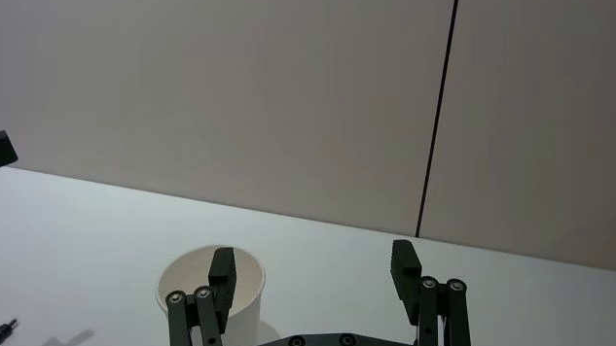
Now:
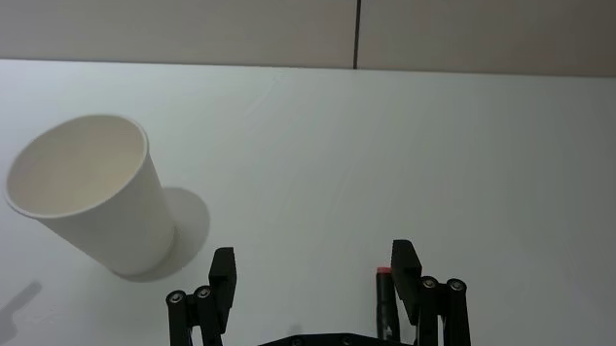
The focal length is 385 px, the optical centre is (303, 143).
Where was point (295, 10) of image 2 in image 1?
[372, 179]
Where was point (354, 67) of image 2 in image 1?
[416, 235]
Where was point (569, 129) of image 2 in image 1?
out of view
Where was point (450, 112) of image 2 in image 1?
[506, 286]
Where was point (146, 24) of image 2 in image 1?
[248, 173]
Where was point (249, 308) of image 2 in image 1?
out of view
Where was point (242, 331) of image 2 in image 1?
out of view
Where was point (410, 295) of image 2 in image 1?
on the gripper
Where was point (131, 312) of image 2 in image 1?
out of view
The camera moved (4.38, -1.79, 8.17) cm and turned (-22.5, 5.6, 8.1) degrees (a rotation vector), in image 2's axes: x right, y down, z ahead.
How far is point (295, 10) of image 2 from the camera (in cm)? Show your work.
Match in image 1: (372, 179)
Lens distortion: small
Without the rotation = (372, 179) rotated by (22.5, -5.6, -8.1) degrees = (329, 17)
Shift in x = 329 − 295 = 34 px
Pixels from centre = 329 − 303 = 26 px
Depth = (focal length × move right − pixels from centre × move ahead) ÷ shift = (385 × 4.38 − 26 × 8.17) ÷ 34 = (1686.3 − 212.42) ÷ 34 = 1473.88 ÷ 34 = 43.3 cm
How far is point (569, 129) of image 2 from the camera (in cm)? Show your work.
Match in image 1: out of view, so can't triangulate
Depth by eye ≈ 41.1 cm
